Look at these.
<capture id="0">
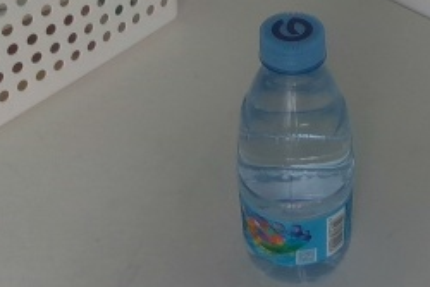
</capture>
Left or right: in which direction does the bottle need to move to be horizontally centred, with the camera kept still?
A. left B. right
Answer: A
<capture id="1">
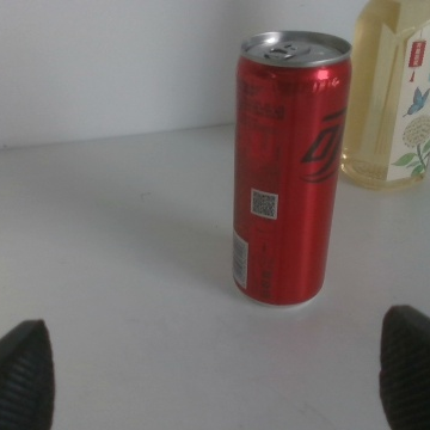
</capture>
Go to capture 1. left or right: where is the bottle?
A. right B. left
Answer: A
